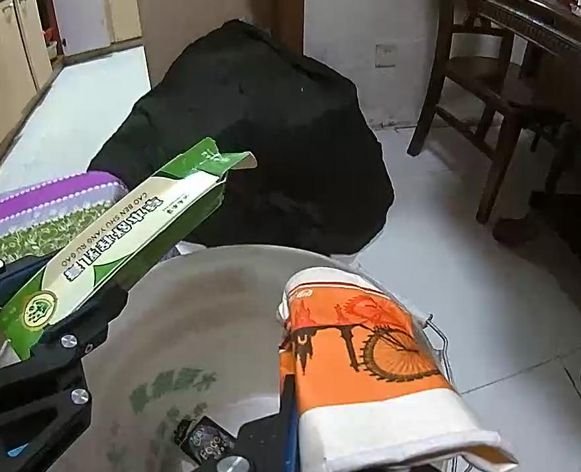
Ranking the point at column 349, row 371 and the point at column 209, row 160 by depth, the farther comes out as the point at column 209, row 160.
Between the cup at column 366, row 376 and the point at column 199, row 115, the object deeper in the scene is the point at column 199, row 115.
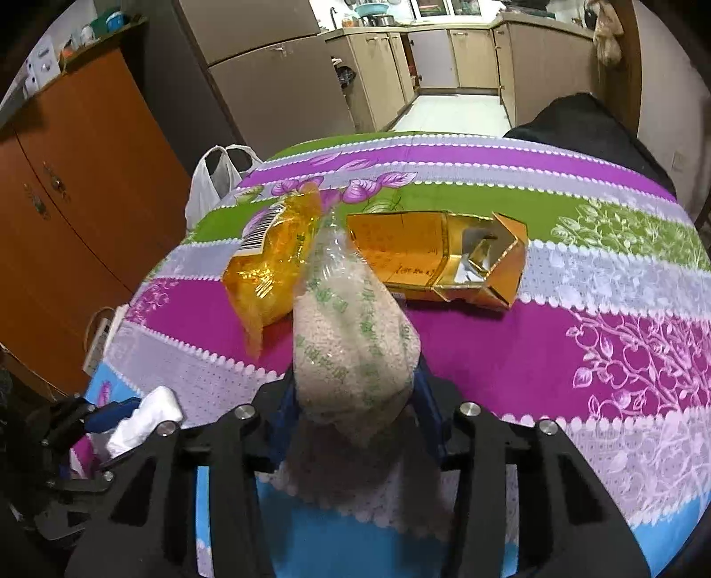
Ranking the point at column 516, row 228 and the point at column 274, row 89 by depth, the farther comes out as the point at column 274, row 89.
Between the point at column 310, row 101 and the gold carton at column 435, row 262, the object deeper in the scene is the point at column 310, row 101.
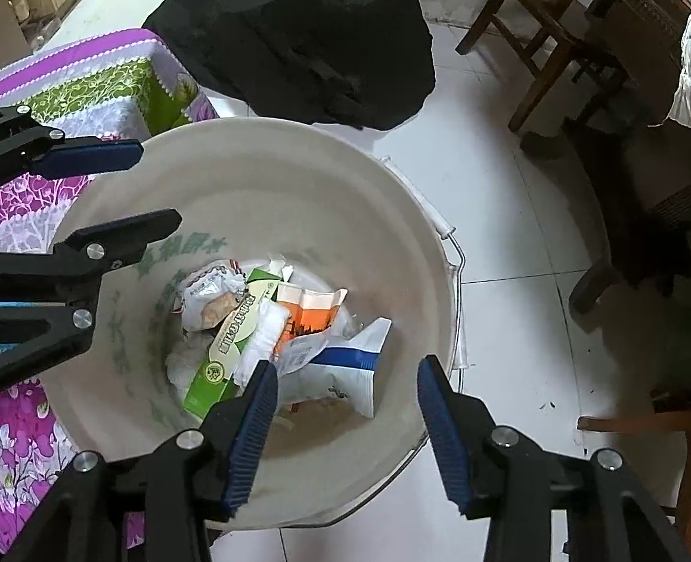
Ranking the point at column 272, row 349 and the point at column 539, row 2 by depth, the farther comes out as the point at column 539, row 2.
Between the point at column 529, row 148 and the trash at column 280, row 340, the object deeper in the scene is the point at column 529, row 148.
